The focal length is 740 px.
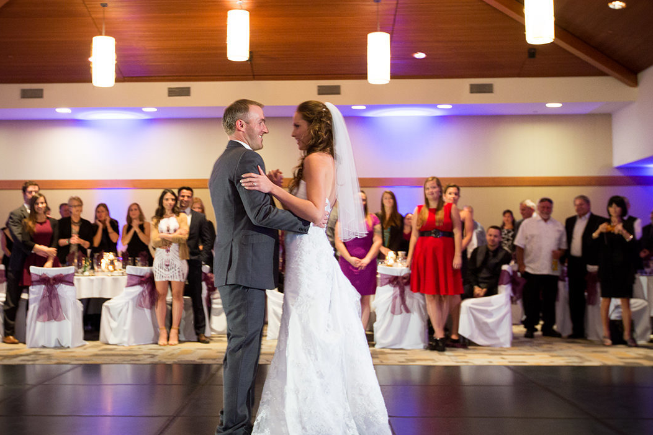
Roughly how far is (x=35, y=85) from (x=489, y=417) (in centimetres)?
903

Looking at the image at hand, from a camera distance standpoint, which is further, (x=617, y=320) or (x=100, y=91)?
(x=100, y=91)

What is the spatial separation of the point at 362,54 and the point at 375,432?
7.69 m

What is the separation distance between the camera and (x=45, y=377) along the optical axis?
501 centimetres

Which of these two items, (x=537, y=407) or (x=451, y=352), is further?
(x=451, y=352)

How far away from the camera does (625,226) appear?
292 inches

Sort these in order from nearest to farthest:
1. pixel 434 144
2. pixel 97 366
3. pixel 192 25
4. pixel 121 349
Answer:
pixel 97 366 → pixel 121 349 → pixel 192 25 → pixel 434 144

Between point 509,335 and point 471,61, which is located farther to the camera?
point 471,61

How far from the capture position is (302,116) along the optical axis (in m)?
3.25

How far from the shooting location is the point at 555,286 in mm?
8075

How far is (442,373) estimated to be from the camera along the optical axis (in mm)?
5400

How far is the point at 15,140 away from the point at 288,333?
9928 millimetres

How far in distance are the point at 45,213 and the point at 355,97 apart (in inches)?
197

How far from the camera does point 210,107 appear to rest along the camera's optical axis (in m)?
10.7

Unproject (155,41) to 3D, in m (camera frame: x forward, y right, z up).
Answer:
(9.80, -2.31, 2.38)

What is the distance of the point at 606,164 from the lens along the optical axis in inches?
459

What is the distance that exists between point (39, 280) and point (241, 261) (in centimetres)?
438

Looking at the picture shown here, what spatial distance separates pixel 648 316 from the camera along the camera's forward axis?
762cm

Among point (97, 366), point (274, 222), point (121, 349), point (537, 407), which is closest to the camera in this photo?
point (274, 222)

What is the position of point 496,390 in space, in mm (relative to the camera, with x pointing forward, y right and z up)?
(4720, 1056, -1072)

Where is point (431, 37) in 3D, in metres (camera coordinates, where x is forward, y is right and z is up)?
(9.73, 1.37, 2.37)

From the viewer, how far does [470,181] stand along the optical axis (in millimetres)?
11647

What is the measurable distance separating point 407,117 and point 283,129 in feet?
6.44
